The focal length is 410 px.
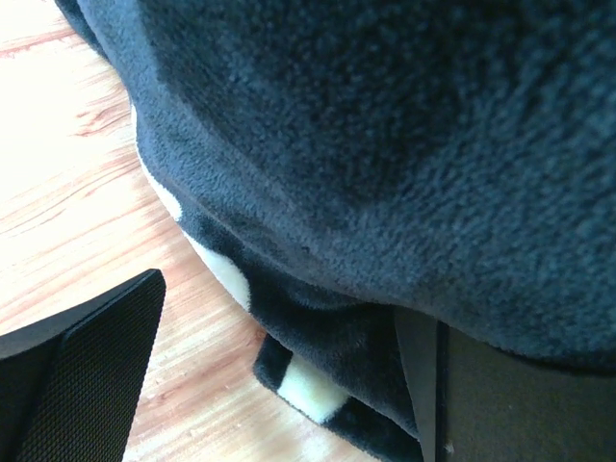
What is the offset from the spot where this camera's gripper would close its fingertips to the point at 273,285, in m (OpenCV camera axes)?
(-0.002, 0.003, 0.013)

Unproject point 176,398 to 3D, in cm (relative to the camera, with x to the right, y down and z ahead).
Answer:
(-6.2, 7.9, 19.1)

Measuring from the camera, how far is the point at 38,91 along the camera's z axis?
25.8 cm

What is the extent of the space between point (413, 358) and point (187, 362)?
11.9 cm

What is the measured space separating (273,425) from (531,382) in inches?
5.98

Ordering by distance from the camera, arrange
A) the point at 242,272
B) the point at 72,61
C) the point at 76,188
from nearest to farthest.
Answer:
the point at 242,272 → the point at 76,188 → the point at 72,61

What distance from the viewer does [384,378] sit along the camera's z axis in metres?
0.162

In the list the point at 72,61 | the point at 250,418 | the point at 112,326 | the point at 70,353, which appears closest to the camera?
the point at 70,353

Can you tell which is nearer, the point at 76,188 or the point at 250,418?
the point at 250,418

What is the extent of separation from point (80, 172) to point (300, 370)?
0.169 metres

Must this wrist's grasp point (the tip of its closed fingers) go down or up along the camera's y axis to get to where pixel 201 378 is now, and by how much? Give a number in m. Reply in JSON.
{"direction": "down", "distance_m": 0.052}

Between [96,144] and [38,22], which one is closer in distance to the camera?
[96,144]

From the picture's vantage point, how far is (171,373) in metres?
0.196

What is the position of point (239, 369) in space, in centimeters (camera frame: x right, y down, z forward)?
(-3.4, 6.7, 20.0)

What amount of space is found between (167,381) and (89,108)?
177mm

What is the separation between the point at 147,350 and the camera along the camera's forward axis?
13.2 centimetres

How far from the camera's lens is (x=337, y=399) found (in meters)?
0.186

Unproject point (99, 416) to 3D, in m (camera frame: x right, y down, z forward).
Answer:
(-0.051, 0.046, 0.100)

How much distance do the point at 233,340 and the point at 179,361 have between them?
0.027 meters

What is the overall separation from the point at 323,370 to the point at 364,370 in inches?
0.70

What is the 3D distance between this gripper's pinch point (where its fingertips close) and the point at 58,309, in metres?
0.128

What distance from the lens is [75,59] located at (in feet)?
0.893

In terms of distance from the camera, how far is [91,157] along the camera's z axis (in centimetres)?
24.2

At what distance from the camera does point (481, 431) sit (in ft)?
0.266

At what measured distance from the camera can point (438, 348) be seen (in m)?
0.104

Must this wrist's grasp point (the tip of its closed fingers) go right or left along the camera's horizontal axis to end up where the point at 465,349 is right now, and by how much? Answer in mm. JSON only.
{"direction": "right", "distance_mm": 44}

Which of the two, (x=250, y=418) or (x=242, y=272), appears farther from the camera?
(x=250, y=418)
